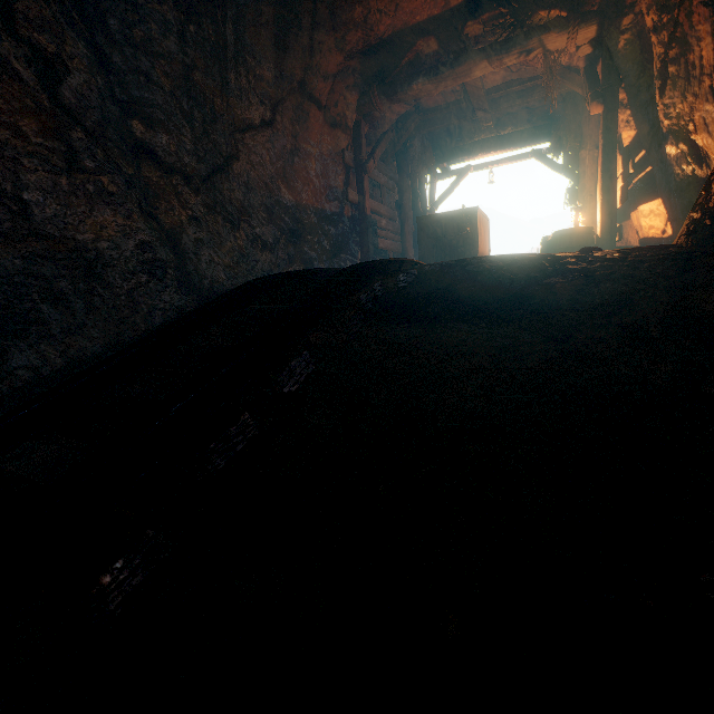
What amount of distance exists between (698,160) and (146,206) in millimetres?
6034

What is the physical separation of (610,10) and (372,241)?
15.5 feet

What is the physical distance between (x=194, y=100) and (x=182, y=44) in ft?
1.81

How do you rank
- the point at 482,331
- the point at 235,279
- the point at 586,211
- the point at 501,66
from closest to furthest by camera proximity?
the point at 482,331
the point at 235,279
the point at 501,66
the point at 586,211

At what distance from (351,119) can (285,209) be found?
91.4 inches

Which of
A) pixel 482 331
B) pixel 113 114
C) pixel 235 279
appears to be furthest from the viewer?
pixel 235 279

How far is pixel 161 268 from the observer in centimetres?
345

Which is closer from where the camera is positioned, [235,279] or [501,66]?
[235,279]

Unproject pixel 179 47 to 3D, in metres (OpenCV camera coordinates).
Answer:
(-2.03, -3.54, 4.08)

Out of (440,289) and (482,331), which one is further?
(440,289)

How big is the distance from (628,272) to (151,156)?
14.7 feet

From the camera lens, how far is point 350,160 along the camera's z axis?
7121 mm

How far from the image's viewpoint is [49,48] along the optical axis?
293 centimetres

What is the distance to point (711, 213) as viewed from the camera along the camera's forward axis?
2104 mm

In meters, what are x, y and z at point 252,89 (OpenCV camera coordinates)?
(-1.52, -3.89, 5.20)

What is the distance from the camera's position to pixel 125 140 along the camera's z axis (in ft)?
11.7

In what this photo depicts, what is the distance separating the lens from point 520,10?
17.5 feet

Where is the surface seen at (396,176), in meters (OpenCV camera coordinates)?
(1.04, -4.72, 9.34)

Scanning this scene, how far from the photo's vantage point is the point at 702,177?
399 centimetres

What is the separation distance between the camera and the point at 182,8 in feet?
13.4

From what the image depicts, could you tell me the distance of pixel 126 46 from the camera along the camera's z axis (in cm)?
364

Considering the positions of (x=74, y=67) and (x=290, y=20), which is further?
(x=290, y=20)

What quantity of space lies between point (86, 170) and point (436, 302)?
3270 millimetres
